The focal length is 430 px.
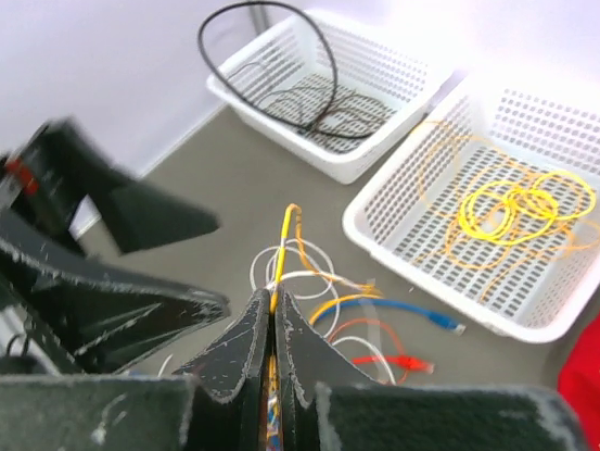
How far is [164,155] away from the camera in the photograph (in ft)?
2.683

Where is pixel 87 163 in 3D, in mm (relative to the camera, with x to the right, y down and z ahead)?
(-135, -39, 265)

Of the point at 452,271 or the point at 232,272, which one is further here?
the point at 232,272

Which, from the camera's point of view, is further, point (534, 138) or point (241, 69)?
point (241, 69)

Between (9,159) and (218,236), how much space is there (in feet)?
1.507

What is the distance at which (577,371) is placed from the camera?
43.3cm

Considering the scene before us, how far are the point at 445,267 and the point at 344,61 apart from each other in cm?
44.4

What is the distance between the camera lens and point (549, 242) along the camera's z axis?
1.852ft

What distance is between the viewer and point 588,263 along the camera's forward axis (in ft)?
1.503

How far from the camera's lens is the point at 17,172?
22.0cm

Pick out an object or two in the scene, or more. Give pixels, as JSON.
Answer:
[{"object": "single yellow cable", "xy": [283, 239]}, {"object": "black cable", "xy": [311, 113]}]

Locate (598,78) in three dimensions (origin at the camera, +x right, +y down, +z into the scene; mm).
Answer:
(386, -189, 566)

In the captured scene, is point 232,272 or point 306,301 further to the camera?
point 232,272

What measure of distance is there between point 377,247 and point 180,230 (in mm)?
259

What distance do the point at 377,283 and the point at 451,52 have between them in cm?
38.6

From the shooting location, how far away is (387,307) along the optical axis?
55.9 cm

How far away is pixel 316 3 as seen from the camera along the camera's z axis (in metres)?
0.800

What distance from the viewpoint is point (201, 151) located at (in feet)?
2.622
